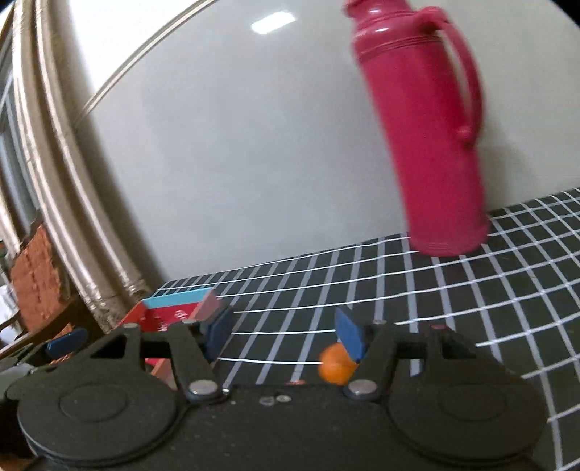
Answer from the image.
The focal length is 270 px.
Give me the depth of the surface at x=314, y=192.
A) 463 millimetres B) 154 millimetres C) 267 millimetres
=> A
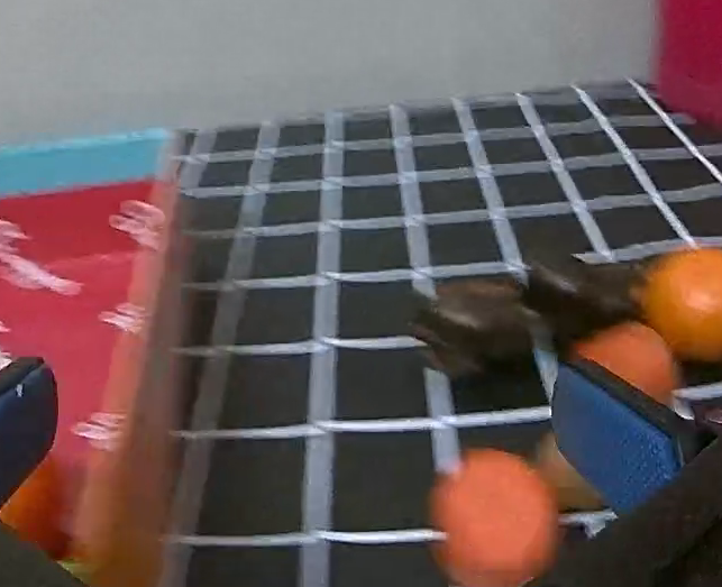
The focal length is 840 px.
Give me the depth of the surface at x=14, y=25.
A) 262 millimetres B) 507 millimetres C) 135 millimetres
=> B
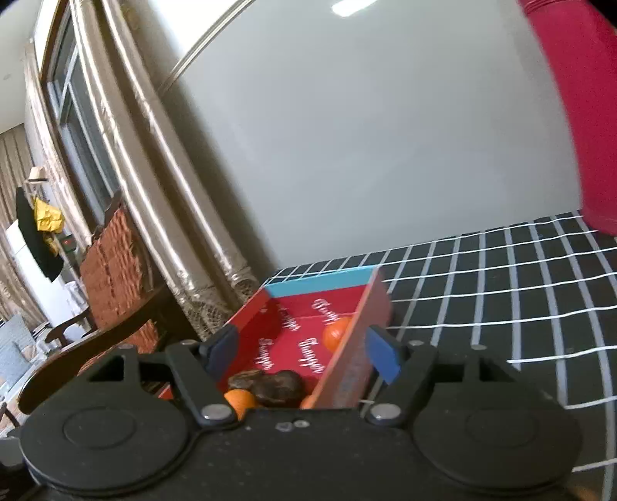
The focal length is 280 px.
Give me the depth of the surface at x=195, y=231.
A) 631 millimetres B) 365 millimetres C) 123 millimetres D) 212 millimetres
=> A
